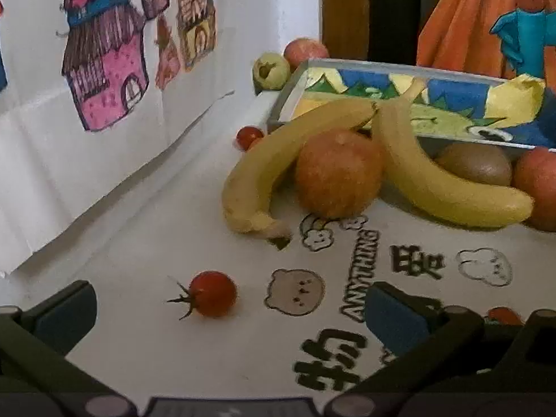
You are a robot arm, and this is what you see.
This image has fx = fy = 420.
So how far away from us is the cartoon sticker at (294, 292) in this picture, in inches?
9.4in.
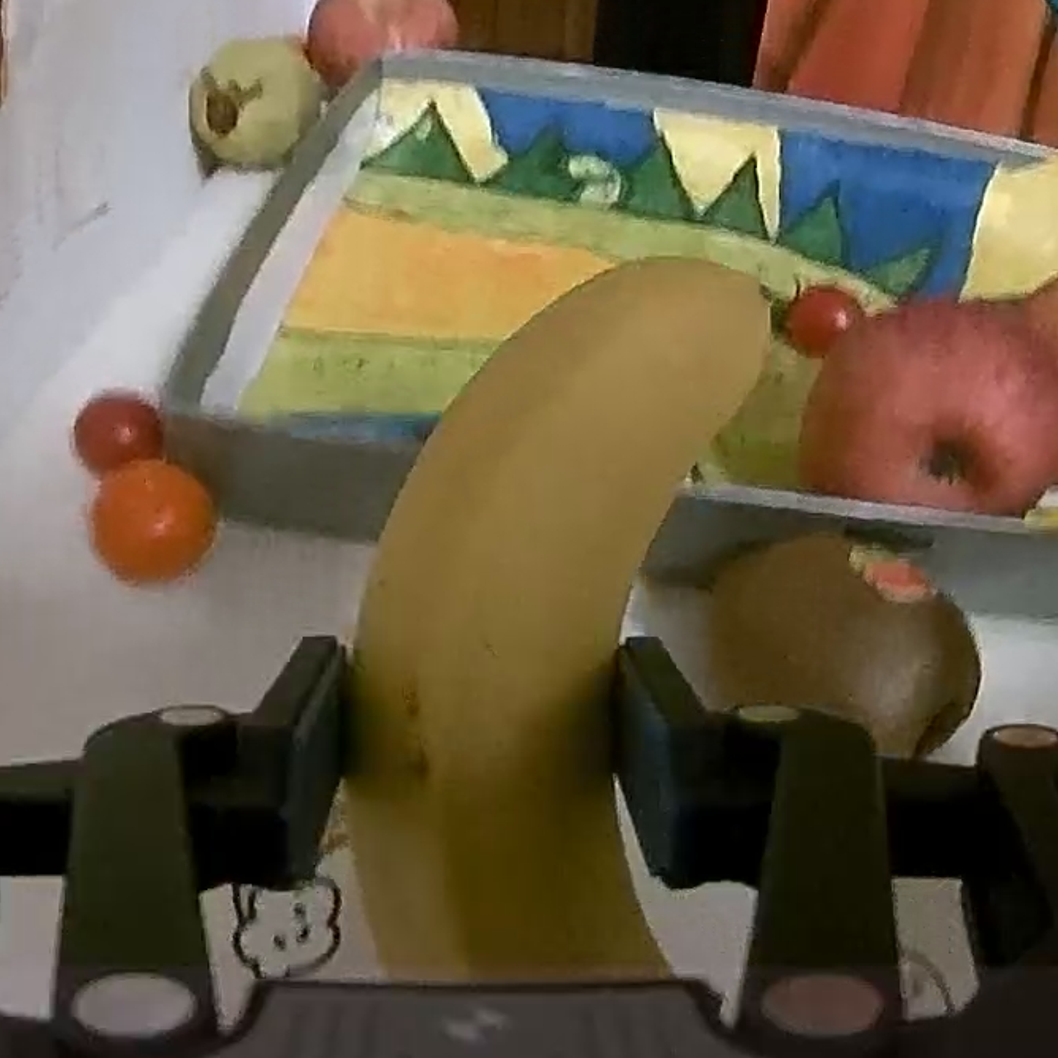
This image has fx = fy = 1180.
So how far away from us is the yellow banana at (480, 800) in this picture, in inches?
4.9in.
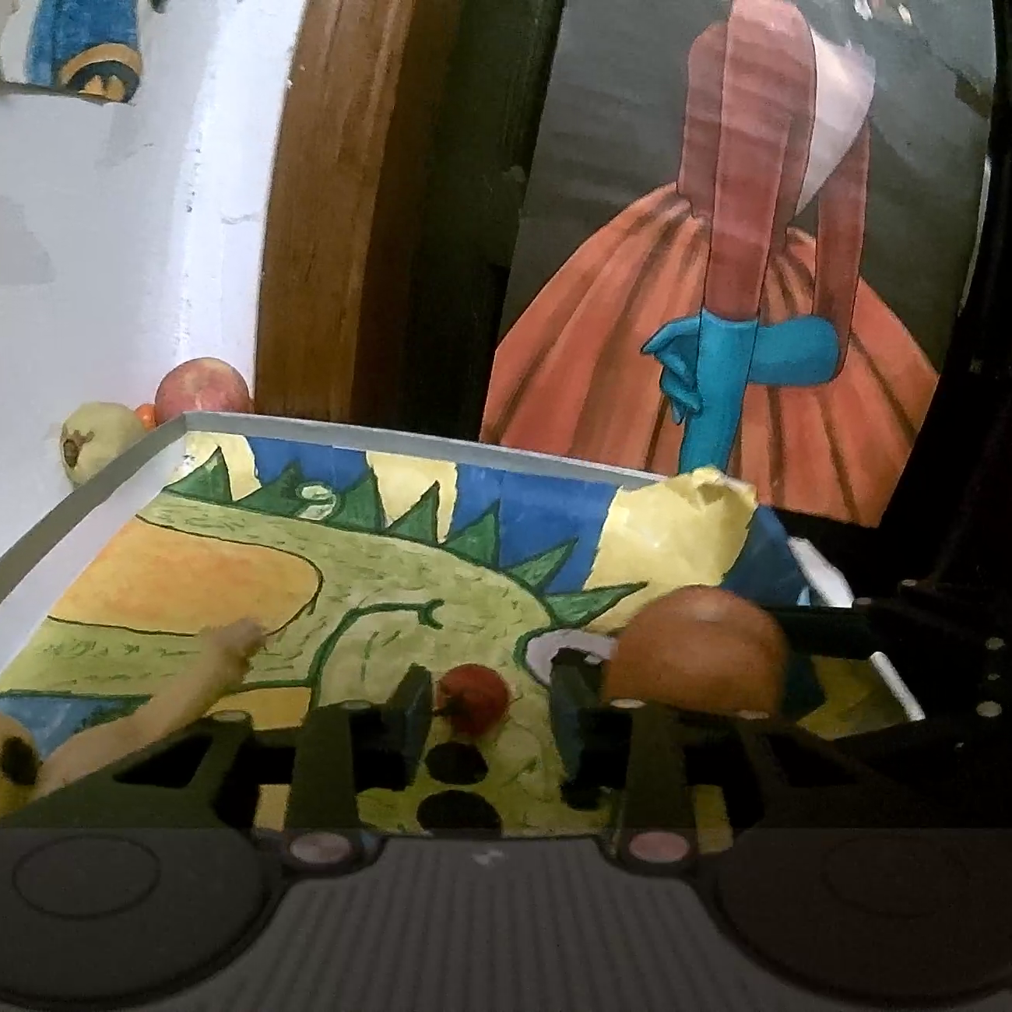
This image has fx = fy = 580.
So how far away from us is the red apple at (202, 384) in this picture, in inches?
13.0in.
